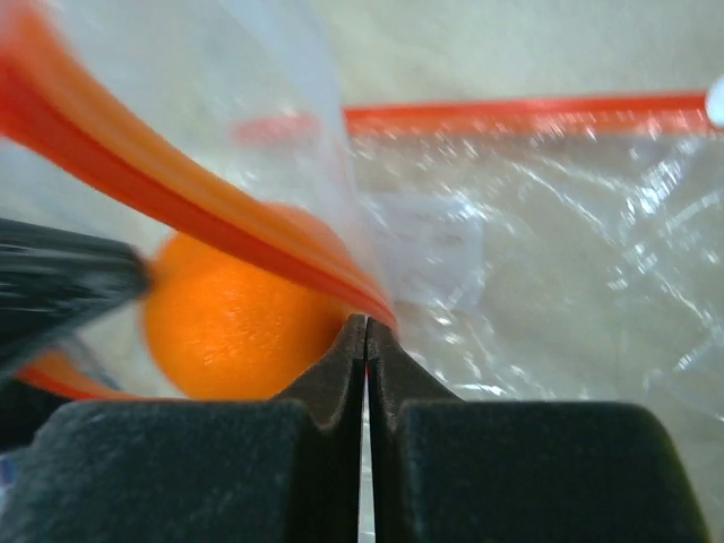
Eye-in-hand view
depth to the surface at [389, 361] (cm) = 10.1
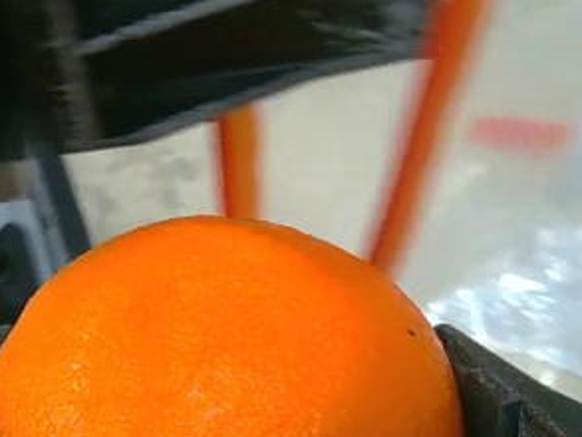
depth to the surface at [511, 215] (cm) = 33.0
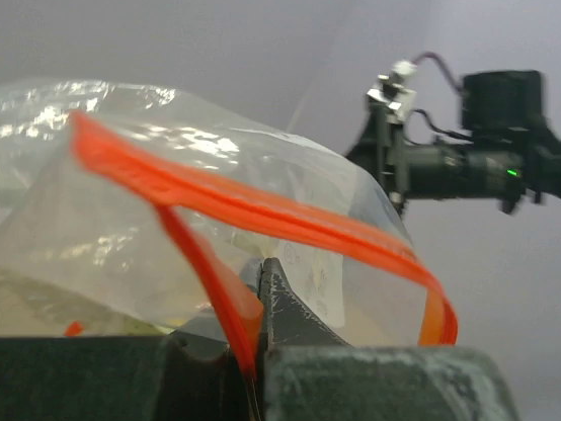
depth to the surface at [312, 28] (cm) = 85.3
